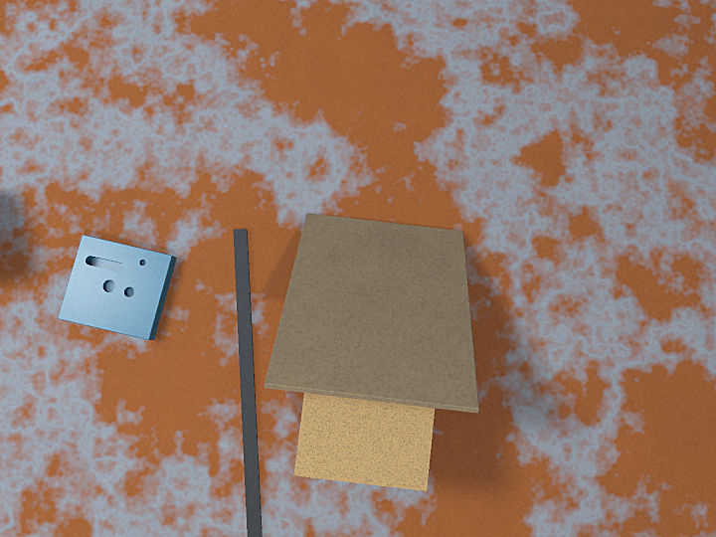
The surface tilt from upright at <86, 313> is 90 degrees.
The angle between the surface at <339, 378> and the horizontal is 42 degrees.
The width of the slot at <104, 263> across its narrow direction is 0.009 m.
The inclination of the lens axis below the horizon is 83 degrees.
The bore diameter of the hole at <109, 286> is 0.012 m.
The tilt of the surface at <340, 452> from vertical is 90 degrees.
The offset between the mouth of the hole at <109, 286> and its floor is 0.007 m.
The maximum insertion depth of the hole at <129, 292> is 0.007 m.
